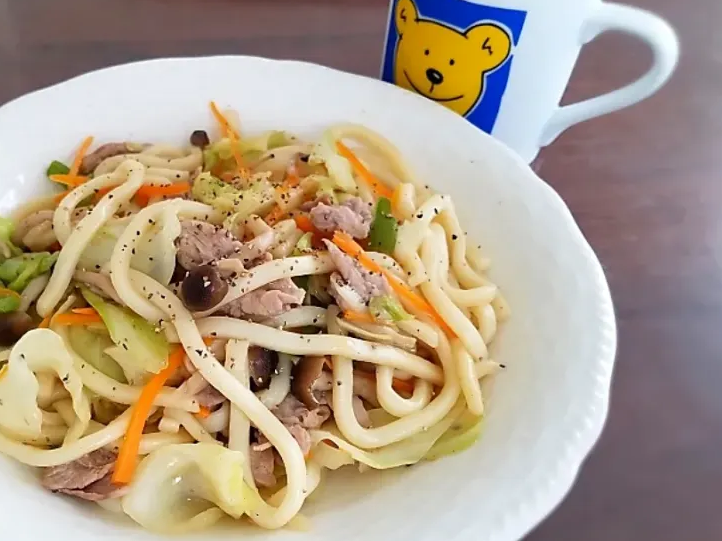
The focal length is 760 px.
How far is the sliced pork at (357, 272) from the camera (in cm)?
26.2
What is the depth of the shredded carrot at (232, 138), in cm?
32.4
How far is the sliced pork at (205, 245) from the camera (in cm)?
26.1
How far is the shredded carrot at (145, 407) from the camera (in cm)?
24.0
